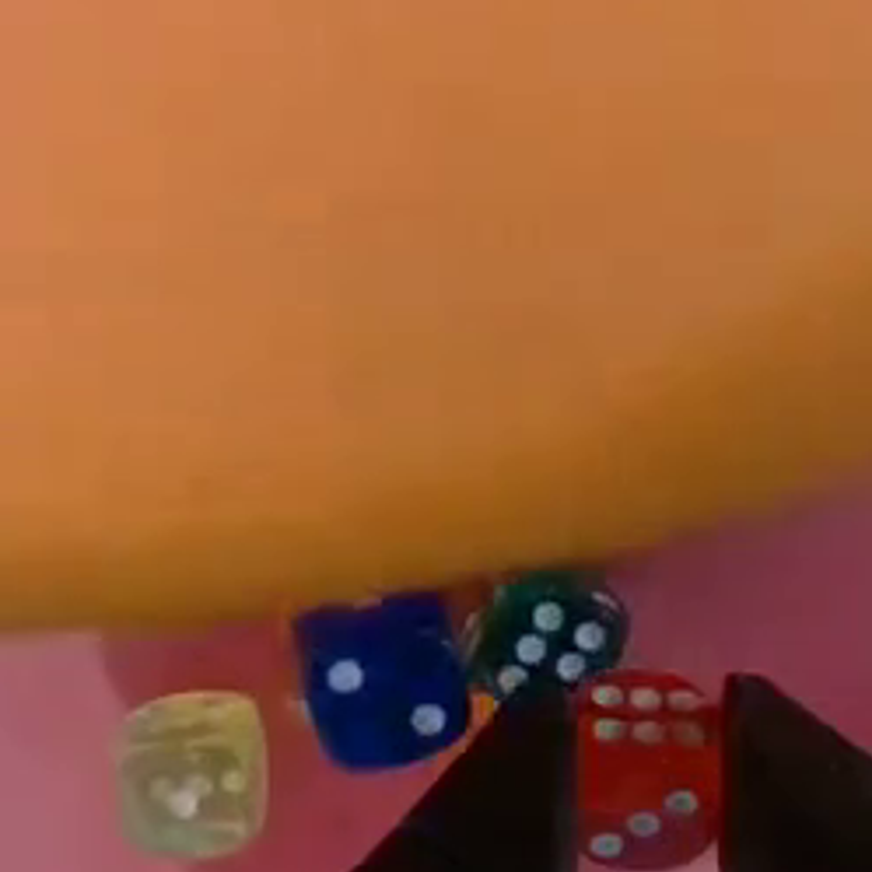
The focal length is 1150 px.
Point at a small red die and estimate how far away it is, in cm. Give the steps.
Position in the image: (646, 712)
Opposite edges: (649, 674), (649, 866)
Size in pixels = 866 - 674 = 192 px
Real size ≈ 1.7 cm
Distance = focal length × real size / size in pixels = 1150 × 1.7 / 192 = 10.2 cm
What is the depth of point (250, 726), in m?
0.123
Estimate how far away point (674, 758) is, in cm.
9.8
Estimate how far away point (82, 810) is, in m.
0.120
